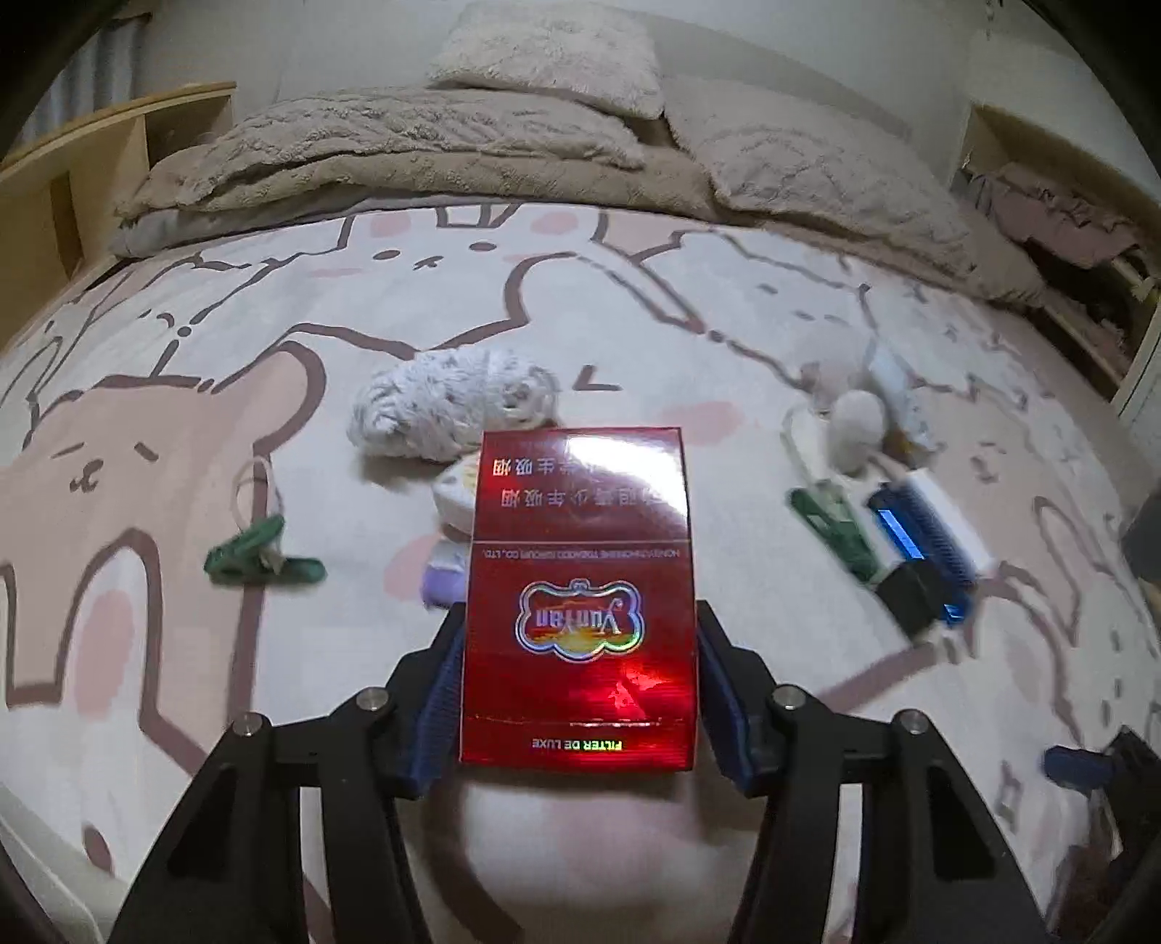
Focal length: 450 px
Which is farther from the spot the photo was taken from, the green clip at x=247, y=558 or the red box?
Answer: The green clip
How wide does the red box measure in mm? A rough figure will do.
Answer: About 54 millimetres
